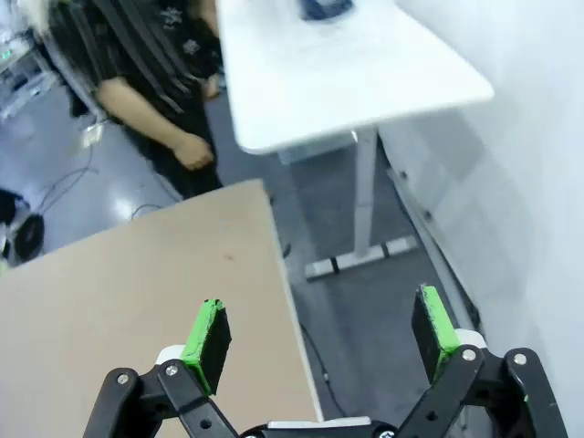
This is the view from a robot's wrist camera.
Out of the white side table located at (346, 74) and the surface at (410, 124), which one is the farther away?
the surface at (410, 124)
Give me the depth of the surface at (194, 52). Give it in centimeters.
207.5 centimeters
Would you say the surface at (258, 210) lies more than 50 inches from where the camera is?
nope
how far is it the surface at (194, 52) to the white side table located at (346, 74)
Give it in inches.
71.2 inches
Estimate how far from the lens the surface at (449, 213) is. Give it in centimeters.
118.3 centimeters
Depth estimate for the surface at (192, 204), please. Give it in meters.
0.573 meters
